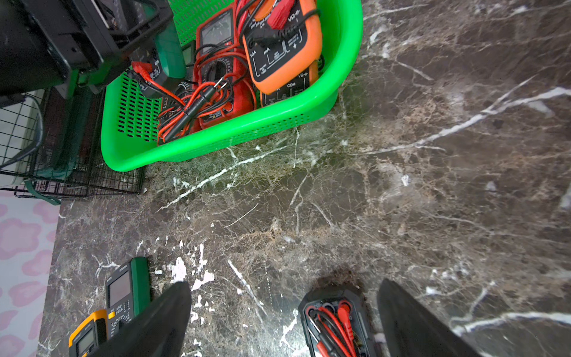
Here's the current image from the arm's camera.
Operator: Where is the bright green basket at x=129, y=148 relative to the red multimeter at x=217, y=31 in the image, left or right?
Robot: left
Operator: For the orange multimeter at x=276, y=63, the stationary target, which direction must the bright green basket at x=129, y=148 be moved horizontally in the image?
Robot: right
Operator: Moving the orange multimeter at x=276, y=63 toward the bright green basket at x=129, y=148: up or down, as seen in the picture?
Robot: down
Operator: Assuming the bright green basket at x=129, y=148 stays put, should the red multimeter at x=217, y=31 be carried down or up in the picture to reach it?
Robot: down
